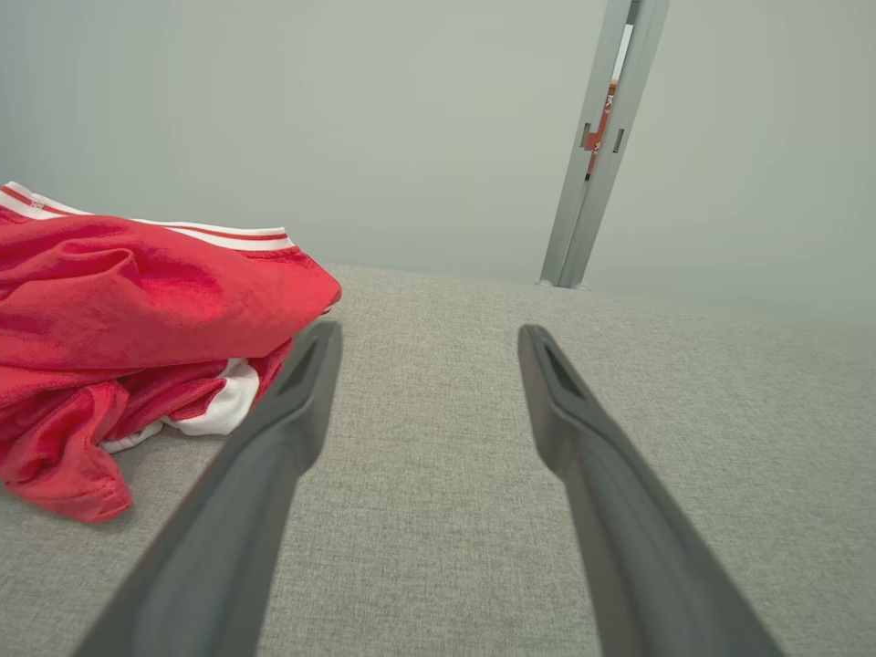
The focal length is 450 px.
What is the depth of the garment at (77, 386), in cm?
21.2
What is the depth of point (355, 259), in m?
0.782
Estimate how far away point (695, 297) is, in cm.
76.7
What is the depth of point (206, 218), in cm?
76.1
